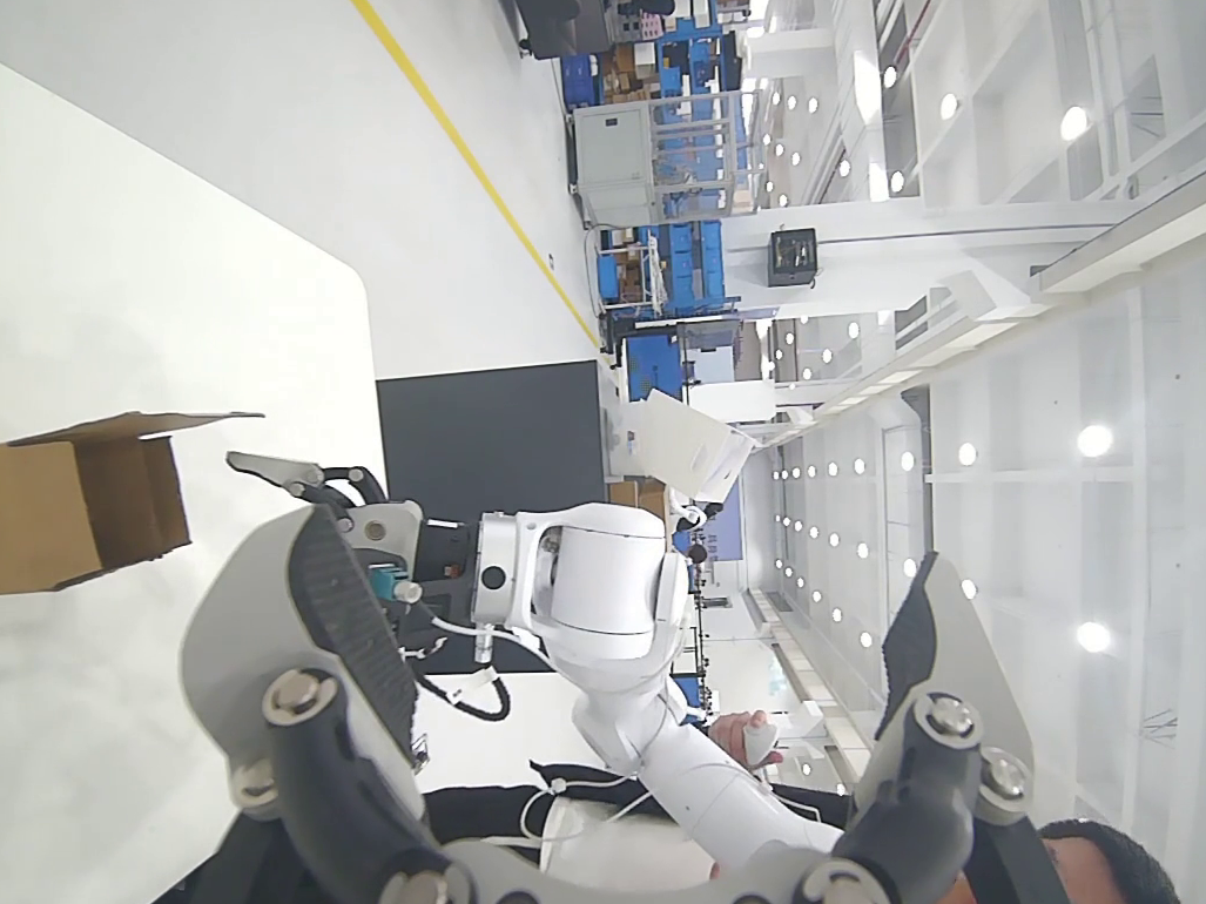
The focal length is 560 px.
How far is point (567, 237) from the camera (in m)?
5.324
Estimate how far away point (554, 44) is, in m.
3.883
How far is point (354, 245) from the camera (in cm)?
186.7
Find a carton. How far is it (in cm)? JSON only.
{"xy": [45, 515], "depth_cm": 28.1}
